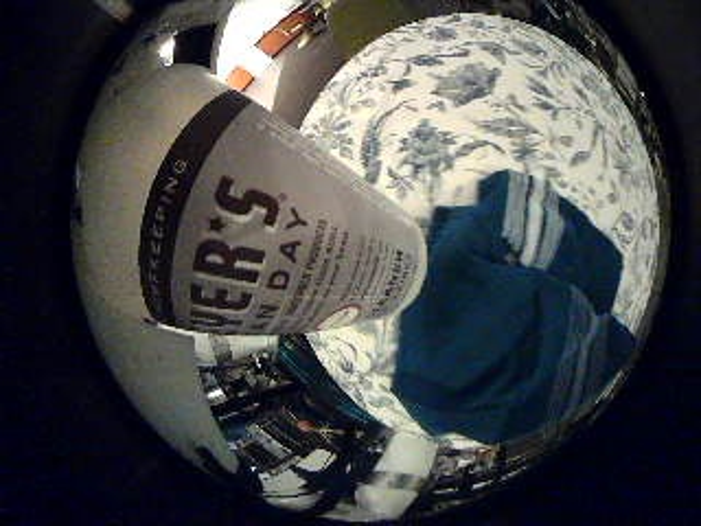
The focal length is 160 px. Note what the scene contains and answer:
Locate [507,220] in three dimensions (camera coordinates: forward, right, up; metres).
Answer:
(0.118, 0.114, 0.001)

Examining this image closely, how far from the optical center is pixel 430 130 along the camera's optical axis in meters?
0.188

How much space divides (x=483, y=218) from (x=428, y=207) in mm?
64

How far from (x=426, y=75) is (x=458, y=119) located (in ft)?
0.351

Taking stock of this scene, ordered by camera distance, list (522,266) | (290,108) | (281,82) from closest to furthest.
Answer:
(522,266)
(290,108)
(281,82)

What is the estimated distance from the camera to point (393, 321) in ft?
0.570

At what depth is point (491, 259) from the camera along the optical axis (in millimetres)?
116

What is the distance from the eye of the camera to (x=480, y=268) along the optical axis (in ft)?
0.372

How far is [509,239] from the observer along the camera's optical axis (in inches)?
4.51

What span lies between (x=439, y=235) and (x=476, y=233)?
0.037 meters

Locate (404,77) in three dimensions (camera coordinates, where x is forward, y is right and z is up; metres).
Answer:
(0.216, 0.051, 0.235)

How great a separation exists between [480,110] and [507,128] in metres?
0.042

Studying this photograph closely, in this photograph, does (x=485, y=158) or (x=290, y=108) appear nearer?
(x=485, y=158)

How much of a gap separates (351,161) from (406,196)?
98 mm

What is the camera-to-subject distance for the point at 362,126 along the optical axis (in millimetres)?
232

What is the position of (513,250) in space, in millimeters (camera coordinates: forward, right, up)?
(115, 121, -26)

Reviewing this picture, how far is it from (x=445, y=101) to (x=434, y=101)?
1.5cm

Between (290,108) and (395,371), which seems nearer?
(395,371)

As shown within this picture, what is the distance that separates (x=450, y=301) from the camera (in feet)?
0.405

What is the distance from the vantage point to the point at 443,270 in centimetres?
13.1

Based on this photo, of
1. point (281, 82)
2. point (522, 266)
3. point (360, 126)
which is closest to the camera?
point (522, 266)

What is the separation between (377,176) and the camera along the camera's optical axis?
20.9 centimetres

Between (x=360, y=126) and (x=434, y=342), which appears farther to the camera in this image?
(x=360, y=126)
